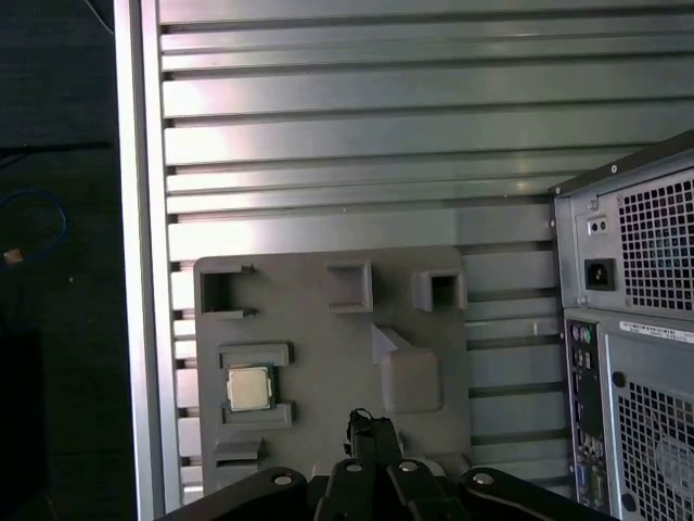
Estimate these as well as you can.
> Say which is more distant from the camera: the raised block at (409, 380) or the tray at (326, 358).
The tray is further.
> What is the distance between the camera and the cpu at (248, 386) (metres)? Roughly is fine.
It's 0.33 metres away.
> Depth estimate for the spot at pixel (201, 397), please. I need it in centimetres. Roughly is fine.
34 centimetres, roughly.
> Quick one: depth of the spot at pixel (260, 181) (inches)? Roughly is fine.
It's 14 inches away.
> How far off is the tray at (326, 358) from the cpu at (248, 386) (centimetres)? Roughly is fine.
My estimate is 6 centimetres.
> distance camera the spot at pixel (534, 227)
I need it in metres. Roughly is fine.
Depth: 0.36 metres.
